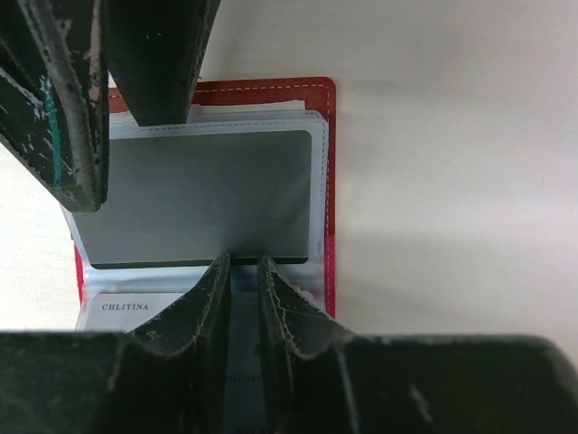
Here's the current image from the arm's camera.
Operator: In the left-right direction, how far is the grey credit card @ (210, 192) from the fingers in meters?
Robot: left: 0.012 m
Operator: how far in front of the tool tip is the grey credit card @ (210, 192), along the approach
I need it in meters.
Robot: 0.016 m
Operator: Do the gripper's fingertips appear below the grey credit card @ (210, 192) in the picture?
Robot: yes
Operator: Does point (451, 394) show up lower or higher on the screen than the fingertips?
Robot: lower
